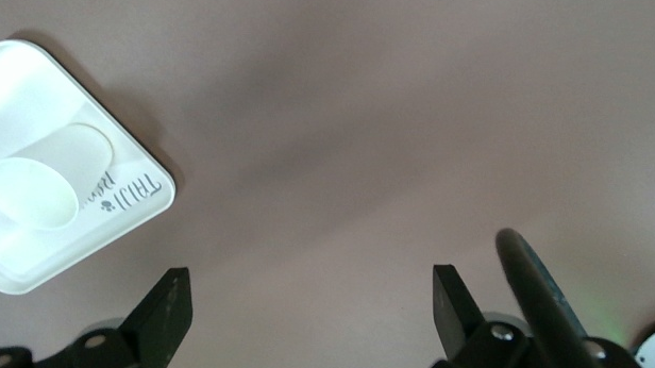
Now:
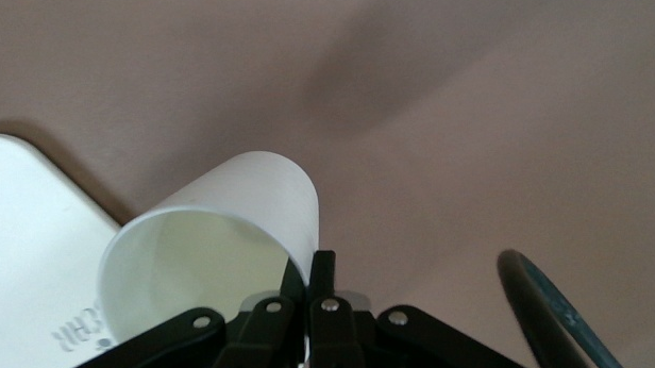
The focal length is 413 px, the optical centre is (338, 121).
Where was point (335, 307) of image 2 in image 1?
on the gripper
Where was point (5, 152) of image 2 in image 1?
[25, 54]
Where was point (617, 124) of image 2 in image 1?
[497, 63]
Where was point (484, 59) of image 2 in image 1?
[388, 2]
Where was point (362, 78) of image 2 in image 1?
[290, 12]
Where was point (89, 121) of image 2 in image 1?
[86, 34]
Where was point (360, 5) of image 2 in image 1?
out of view
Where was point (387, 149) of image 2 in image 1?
[312, 70]
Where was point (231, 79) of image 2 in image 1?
[190, 7]
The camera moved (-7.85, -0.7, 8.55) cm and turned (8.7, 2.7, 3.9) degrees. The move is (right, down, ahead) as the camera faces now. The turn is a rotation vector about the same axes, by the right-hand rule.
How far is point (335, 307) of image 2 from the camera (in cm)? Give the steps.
In image 1: it moves with the camera, so can't triangulate
Depth ≈ 11.6 cm
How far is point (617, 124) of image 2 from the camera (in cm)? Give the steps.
In image 1: (497, 63)
Lens distortion: small
With the camera's turn undone = (497, 63) rotated by (-8.7, -2.7, -3.9) degrees = (471, 117)
Shift in x = 471 - 617 = -146 px
Pixels from centre = 471 - 338 = 133 px
Depth = (focal length · move right - pixels from centre · move ahead) / shift = (413 · (-7.85) - 133 · 8.55) / (-146) = (-3242.05 - 1137.15) / (-146) = -4379.2 / (-146) = 30.0 cm
